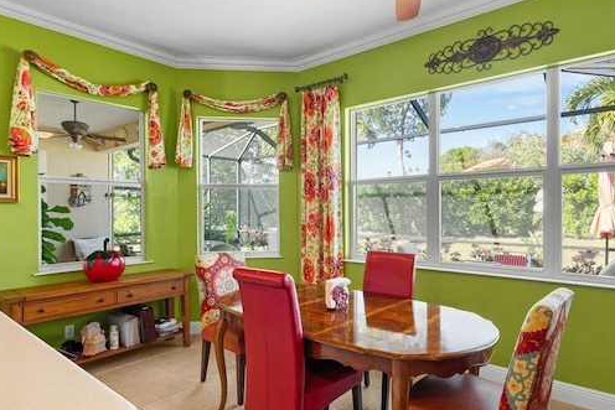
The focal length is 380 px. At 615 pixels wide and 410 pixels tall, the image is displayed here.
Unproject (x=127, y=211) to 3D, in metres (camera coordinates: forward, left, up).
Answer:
(3.94, 1.76, -0.06)

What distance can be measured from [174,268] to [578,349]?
3.70m

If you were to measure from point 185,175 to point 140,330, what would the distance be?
161 centimetres

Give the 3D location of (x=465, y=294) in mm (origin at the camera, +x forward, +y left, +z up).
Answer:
(2921, -1274, -718)

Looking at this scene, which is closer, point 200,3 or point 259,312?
point 259,312

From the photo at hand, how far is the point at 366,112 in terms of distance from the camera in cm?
382

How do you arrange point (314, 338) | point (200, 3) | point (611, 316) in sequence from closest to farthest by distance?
point (314, 338)
point (611, 316)
point (200, 3)

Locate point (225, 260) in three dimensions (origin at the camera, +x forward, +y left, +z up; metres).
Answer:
(2.98, 0.62, -0.43)

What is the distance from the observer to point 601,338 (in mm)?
2294

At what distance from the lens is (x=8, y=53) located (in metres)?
3.22

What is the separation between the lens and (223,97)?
424 cm

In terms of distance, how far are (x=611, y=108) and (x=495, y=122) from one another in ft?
2.52

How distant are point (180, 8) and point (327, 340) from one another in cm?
290

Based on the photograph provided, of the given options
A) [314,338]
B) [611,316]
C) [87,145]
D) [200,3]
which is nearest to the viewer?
[314,338]

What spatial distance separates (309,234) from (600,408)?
2685 mm

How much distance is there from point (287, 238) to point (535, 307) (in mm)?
3096

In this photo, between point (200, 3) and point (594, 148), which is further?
point (200, 3)

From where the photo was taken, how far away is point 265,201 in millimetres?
4304

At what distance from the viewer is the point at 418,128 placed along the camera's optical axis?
11.2 ft

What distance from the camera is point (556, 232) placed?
255cm

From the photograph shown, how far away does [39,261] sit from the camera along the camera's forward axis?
3.37 m

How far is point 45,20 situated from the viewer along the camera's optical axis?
338 centimetres

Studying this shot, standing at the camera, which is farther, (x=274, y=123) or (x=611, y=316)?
(x=274, y=123)
